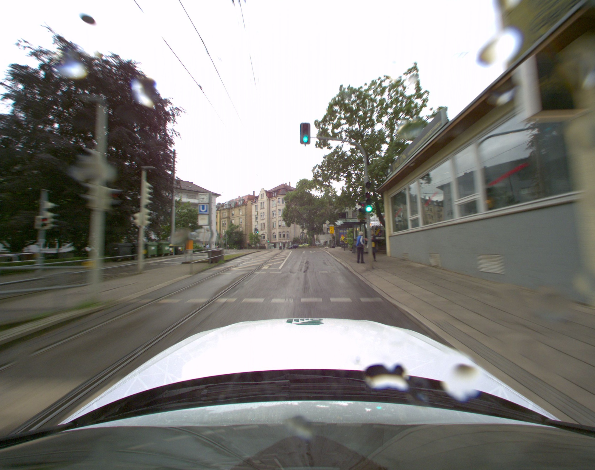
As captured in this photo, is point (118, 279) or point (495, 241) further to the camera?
point (118, 279)

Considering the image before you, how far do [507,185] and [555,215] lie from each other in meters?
1.95

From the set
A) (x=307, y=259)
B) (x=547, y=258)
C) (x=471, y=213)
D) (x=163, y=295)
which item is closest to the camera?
(x=547, y=258)

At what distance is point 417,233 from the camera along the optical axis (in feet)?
32.4

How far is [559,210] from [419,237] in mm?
5449

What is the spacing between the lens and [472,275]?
6630 mm

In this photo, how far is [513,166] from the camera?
5.84 metres

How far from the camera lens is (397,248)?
12.2 meters

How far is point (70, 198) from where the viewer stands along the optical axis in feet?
58.4

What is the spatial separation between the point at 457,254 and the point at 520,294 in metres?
2.39

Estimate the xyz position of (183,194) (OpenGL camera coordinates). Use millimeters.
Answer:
(-27216, 8978, -51515)

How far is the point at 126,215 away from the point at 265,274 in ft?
53.4

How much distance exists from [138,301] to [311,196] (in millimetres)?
42345

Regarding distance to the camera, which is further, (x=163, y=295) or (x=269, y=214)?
(x=269, y=214)

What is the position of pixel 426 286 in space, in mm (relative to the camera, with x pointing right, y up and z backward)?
(3461, -1464, -6193)

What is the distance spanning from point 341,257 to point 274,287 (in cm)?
800

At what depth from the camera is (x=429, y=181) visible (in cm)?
975

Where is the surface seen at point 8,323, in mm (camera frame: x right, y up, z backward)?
(-6142, -1859, -4671)

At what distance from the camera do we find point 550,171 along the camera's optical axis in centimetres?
487

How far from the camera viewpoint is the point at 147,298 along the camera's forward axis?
6.39 m

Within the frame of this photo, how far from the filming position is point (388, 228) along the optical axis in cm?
1336

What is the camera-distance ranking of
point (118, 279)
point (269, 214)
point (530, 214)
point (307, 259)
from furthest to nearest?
point (269, 214), point (307, 259), point (118, 279), point (530, 214)

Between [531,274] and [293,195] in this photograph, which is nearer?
[531,274]
